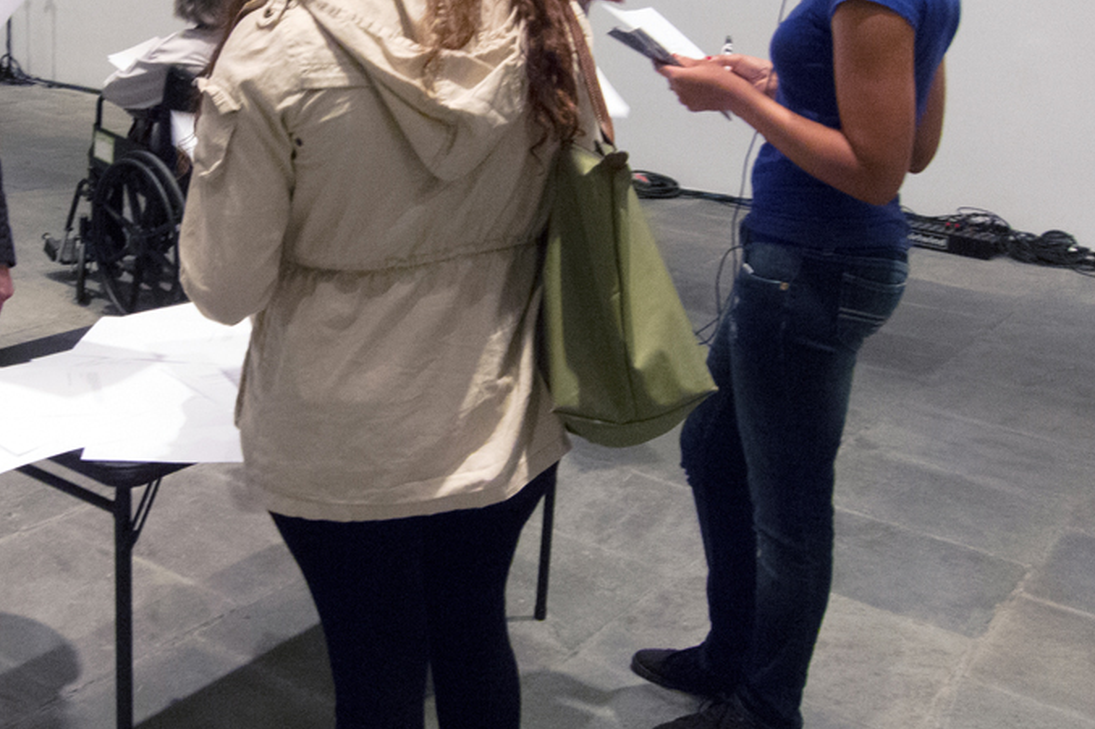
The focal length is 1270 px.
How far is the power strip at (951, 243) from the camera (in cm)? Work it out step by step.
Edge pixels: (909, 239), (1005, 247)
Physical size ≈ 39.4 cm
Size in pixels = √((1005 - 909)² + (247 - 239)²) = 96 px
Distance from the camera = focal length × physical size / size in pixels = 1270 × 39.4 / 96 = 521.2 cm
